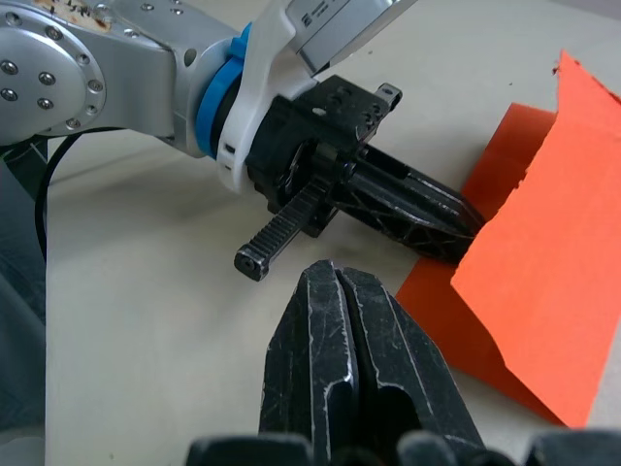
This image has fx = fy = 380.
What's the distance from my viewpoint to the surface at [175, 221] (millimeters)? 223 mm
Is the gap between the camera and the surface at [253, 258] smaller than 300 mm? Reply YES or NO. YES
How do the surface at [420, 349] and the surface at [340, 249] compare, which is closer to the camera? The surface at [420, 349]
If I drew a straight line from the surface at [253, 258] to the surface at [340, 249], how long would it be (millimeters)? 66 mm
Camera distance of the surface at [354, 326] (millimeters)? 69 mm
